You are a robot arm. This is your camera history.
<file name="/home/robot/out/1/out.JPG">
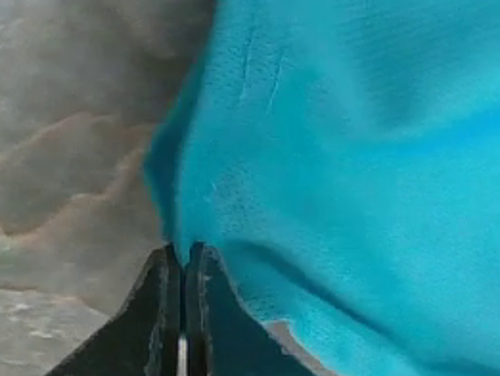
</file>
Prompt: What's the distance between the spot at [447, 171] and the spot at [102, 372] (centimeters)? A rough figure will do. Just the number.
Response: 12

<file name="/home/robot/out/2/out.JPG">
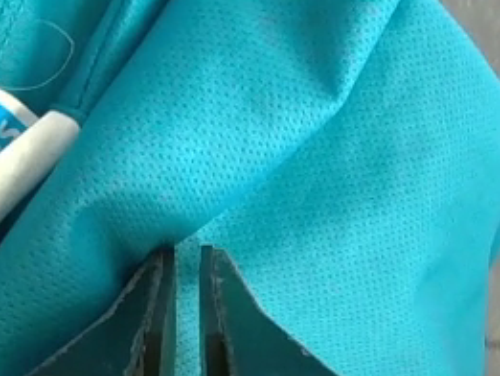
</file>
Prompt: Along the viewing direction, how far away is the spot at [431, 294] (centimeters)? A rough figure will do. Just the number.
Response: 19

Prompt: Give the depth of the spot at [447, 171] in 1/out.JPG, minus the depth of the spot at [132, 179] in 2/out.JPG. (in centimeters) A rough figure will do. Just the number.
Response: 6

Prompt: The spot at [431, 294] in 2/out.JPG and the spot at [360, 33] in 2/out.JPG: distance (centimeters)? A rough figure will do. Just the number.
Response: 8

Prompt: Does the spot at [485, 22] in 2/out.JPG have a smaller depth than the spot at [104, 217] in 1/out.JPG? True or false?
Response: false

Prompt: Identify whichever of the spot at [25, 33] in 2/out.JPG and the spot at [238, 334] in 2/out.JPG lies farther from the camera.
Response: spot at [25, 33] in 2/out.JPG

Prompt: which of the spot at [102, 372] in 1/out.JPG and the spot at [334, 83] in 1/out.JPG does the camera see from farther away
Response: spot at [334, 83] in 1/out.JPG

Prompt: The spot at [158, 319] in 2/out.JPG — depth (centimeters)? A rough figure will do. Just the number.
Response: 11

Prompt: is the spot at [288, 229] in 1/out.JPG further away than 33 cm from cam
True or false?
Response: false

